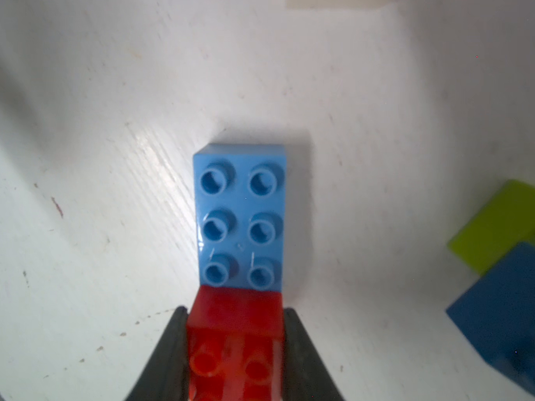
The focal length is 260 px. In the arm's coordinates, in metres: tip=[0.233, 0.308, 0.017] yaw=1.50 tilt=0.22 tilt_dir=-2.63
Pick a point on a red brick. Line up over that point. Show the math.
Red brick: pixel (234, 330)
Where the gripper would land: (232, 324)
Error right in the image ≈ 0.002 m
Error up in the image ≈ 0.012 m, after correcting for the viewing angle (in raw pixels, the point is below the landing spot)
Image right, in the arm's axes = (cos(yaw), sin(yaw)) = (cos(1.50), sin(1.50)) = (0.071, 0.997)
Image up, in the arm's axes = (-sin(yaw), cos(yaw)) = (-0.997, 0.071)
Move = error right * image right + error up * image up = 0.002 * (0.071, 0.997) + 0.012 * (-0.997, 0.071) = (-0.012, 0.003) m
Target = tip + move = (0.233, 0.308) + (-0.012, 0.003) = (0.221, 0.311) m
Distance to move = sqrt((-0.012)^2 + 0.003^2) = 0.012 m
Already lined up (within 0.02 m)? 0.012 < 0.02, so yes
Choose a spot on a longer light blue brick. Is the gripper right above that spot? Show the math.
Longer light blue brick: pixel (241, 217)
Where the gripper would land: (232, 324)
Error right in the image ≈ 0.002 m
Error up in the image ≈ 0.040 m
Image right, in the arm's axes = (cos(yaw), sin(yaw)) = (cos(1.50), sin(1.50)) = (0.071, 0.997)
Image up, in the arm's axes = (-sin(yaw), cos(yaw)) = (-0.997, 0.071)
Move = error right * image right + error up * image up = 0.002 * (0.071, 0.997) + 0.040 * (-0.997, 0.071) = (-0.040, 0.005) m
Target = tip + move = (0.233, 0.308) + (-0.040, 0.005) = (0.193, 0.313) m
Distance to move = sqrt((-0.040)^2 + 0.005^2) = 0.040 m
Lined up (within 0.02 m)? 0.040 >= 0.02, so no
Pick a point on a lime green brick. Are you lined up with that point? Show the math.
Lime green brick: pixel (520, 222)
Where the gripper would land: (232, 324)
Error right in the image ≈ 0.084 m
Error up in the image ≈ 0.041 m
Image right, in the arm's axes = (cos(yaw), sin(yaw)) = (cos(1.50), sin(1.50)) = (0.071, 0.997)
Image up, in the arm's axes = (-sin(yaw), cos(yaw)) = (-0.997, 0.071)
Move = error right * image right + error up * image up = 0.084 * (0.071, 0.997) + 0.041 * (-0.997, 0.071) = (-0.035, 0.087) m
Target = tip + move = (0.233, 0.308) + (-0.035, 0.087) = (0.198, 0.395) m
Distance to move = sqrt((-0.035)^2 + 0.087^2) = 0.094 m
Lined up (within 0.02 m)? 0.094 >= 0.02, so no
